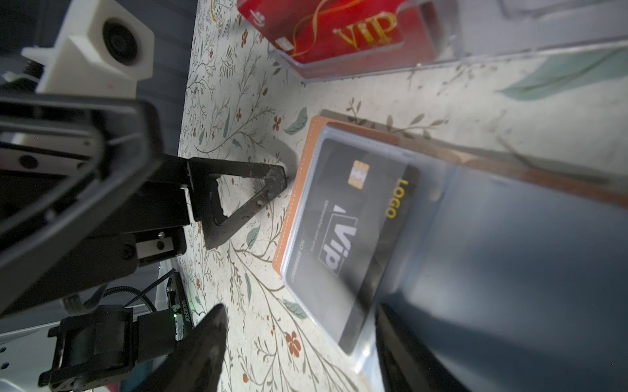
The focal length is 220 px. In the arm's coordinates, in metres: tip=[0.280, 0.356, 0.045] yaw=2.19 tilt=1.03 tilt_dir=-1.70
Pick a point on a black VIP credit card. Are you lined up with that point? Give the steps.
Black VIP credit card: at (342, 230)
Going straight down, the gripper lands at: (333, 305)
Error right in the image ~ 0.008 m
Error up in the image ~ 0.034 m
Image right, in the arm's axes = (cos(yaw), sin(yaw)) = (cos(2.19), sin(2.19)) = (-0.580, 0.814)
Image up, in the arm's axes = (-sin(yaw), cos(yaw)) = (-0.814, -0.580)
Move = error right * image right + error up * image up = 0.008 * (-0.580, 0.814) + 0.034 * (-0.814, -0.580) = (-0.032, -0.013) m
Target = tip + move = (0.280, 0.356) + (-0.032, -0.013) = (0.248, 0.343) m
Length of the move = sqrt((-0.032)**2 + (-0.013)**2) = 0.035 m
Lined up (within 0.02 m)? 0.035 >= 0.02, so no
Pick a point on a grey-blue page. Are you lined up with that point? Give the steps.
Grey-blue page: at (509, 254)
Going straight down, the gripper lands at: (333, 305)
Error right in the image ~ 0.067 m
Error up in the image ~ 0.028 m
Image right, in the arm's axes = (cos(yaw), sin(yaw)) = (cos(2.19), sin(2.19)) = (-0.580, 0.814)
Image up, in the arm's axes = (-sin(yaw), cos(yaw)) = (-0.814, -0.580)
Move = error right * image right + error up * image up = 0.067 * (-0.580, 0.814) + 0.028 * (-0.814, -0.580) = (-0.062, 0.038) m
Target = tip + move = (0.280, 0.356) + (-0.062, 0.038) = (0.218, 0.394) m
Length of the move = sqrt((-0.062)**2 + 0.038**2) = 0.073 m
Lined up (within 0.02 m)? 0.073 >= 0.02, so no
